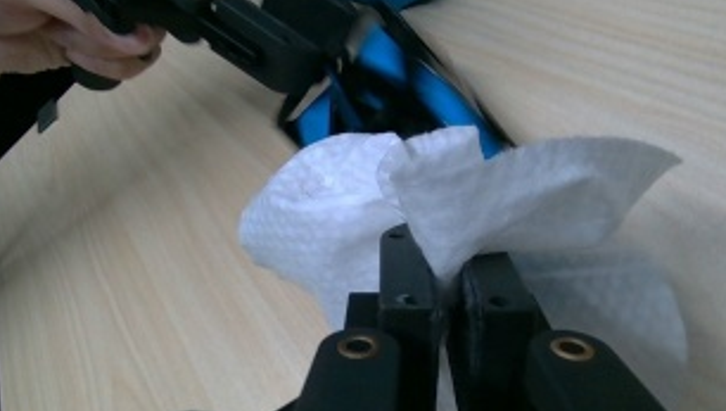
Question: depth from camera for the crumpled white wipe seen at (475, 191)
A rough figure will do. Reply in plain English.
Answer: The estimated depth of the crumpled white wipe seen at (475, 191) from the camera is 9 cm.

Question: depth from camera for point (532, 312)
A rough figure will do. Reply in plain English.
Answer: The estimated depth of point (532, 312) from the camera is 7 cm.

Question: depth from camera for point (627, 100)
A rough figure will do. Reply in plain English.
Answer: The estimated depth of point (627, 100) from the camera is 17 cm.

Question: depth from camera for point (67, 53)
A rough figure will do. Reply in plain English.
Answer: The estimated depth of point (67, 53) from the camera is 25 cm.

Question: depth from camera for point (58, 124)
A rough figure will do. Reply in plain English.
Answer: The estimated depth of point (58, 124) from the camera is 47 cm.

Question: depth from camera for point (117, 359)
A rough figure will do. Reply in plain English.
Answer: The estimated depth of point (117, 359) from the camera is 24 cm.

